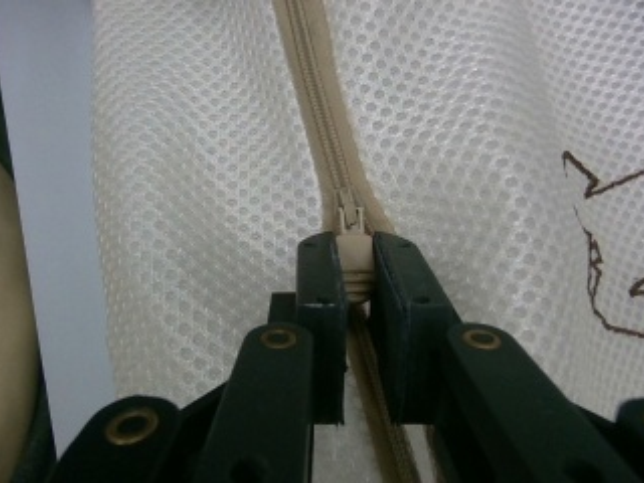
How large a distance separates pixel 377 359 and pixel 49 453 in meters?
0.17

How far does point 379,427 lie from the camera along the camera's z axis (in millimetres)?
99

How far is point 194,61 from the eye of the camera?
0.14 metres

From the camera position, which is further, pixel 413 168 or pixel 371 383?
pixel 413 168

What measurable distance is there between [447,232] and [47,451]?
0.19 meters

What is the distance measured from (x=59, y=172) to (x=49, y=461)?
12.6 cm

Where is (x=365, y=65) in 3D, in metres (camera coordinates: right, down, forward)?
(0.012, -0.051, 0.125)

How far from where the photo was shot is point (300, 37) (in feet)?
0.42

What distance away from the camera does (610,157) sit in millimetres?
161

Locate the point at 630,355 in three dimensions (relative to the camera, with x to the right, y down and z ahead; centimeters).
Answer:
(10.2, 3.7, 14.4)

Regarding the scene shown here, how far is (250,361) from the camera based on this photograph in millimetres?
66

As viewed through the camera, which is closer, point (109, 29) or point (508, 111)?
point (508, 111)

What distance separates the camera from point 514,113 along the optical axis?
0.13 m

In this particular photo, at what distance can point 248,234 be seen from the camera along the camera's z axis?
0.383ft

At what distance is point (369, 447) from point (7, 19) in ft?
0.64

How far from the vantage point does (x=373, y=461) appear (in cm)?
10.2

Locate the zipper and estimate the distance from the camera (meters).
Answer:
[316,91], 0.121 meters
